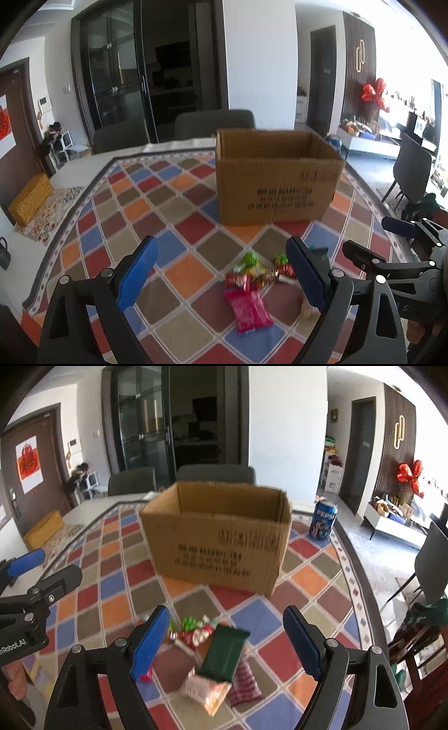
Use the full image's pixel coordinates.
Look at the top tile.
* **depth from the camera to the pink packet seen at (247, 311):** 0.198 metres.
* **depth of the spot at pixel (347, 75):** 1.507 metres.
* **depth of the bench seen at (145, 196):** 0.436 metres.
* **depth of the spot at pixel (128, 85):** 1.233 metres.
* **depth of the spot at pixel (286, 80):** 1.142 metres.
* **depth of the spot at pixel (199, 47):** 1.128 metres.
